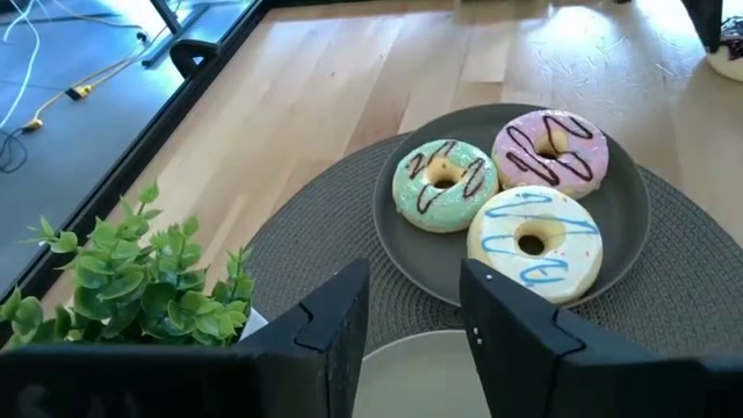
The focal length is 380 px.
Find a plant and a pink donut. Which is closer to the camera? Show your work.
Plant: pixel (141, 305), depth ≈ 15.1 cm
Pink donut: pixel (550, 151), depth ≈ 29.5 cm
Depths: 15.1 < 29.5
Closer: plant
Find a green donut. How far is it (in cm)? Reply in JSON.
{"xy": [445, 181], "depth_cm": 31.0}
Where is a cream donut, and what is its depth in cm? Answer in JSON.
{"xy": [529, 214], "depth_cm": 25.1}
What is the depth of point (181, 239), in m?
0.166
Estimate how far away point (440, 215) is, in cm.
27.9
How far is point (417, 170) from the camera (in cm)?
30.8
